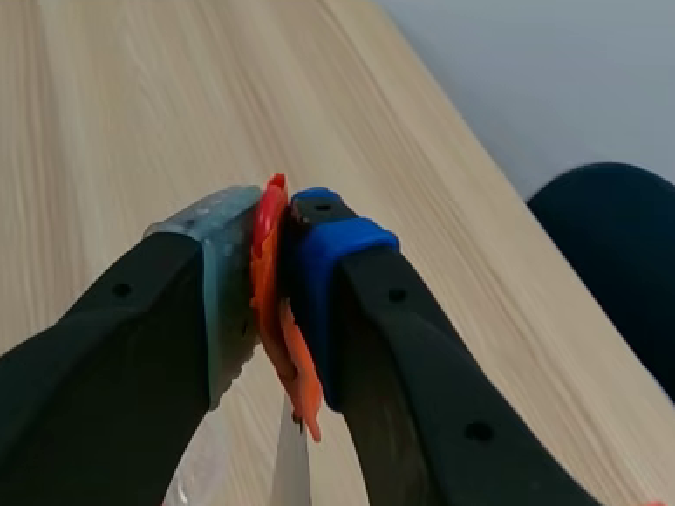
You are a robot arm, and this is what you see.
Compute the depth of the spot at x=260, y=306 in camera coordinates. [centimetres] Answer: It's roughly 12cm from the lens.
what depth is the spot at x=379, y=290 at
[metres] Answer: Somewhere near 0.09m.
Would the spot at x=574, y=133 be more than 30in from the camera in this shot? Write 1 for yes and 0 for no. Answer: 1
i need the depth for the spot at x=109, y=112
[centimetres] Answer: Depth: 60cm.
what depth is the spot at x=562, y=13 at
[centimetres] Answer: Looks like 79cm.
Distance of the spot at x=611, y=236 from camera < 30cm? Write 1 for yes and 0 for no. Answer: 0
